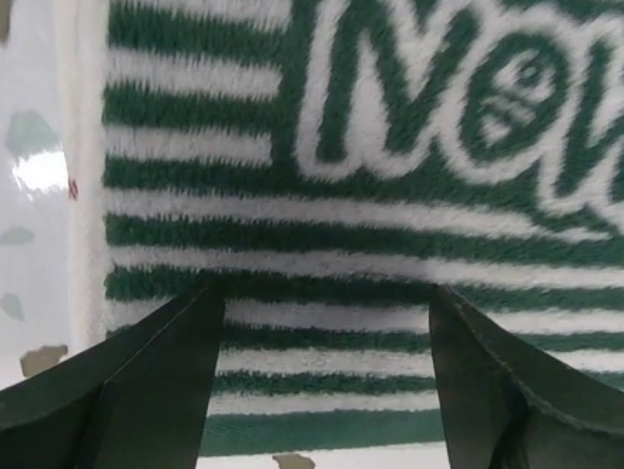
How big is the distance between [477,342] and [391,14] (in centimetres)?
7.5

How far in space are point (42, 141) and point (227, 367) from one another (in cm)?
7.9

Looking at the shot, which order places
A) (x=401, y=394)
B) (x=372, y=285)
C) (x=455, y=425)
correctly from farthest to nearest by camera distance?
(x=401, y=394) > (x=372, y=285) > (x=455, y=425)

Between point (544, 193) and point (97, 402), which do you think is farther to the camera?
point (544, 193)

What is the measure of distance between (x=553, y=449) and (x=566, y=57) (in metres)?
0.10

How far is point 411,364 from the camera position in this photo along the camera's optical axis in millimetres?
175

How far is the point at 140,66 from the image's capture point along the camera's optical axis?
124 mm

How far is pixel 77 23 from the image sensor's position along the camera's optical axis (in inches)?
4.84

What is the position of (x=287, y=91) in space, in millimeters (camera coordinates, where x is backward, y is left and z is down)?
(-129, 6, -33)

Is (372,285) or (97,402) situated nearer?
(97,402)

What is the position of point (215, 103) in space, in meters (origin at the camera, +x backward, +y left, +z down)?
(-0.129, 0.022, -0.030)

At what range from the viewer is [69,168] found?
13.9 cm

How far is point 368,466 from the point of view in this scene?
0.20m

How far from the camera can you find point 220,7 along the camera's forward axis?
0.12 metres

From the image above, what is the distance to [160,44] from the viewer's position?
4.82 inches

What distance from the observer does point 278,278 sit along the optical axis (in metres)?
0.15

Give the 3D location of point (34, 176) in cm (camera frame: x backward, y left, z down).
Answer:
(-13.9, 6.7, -1.4)

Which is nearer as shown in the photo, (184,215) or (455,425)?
(455,425)

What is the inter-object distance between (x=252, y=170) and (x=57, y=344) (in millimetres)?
77

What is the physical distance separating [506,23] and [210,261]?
0.312 ft

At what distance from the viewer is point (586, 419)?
2.45 inches

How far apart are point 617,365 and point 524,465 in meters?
0.14

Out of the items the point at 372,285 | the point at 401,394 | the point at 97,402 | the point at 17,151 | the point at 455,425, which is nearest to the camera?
the point at 97,402
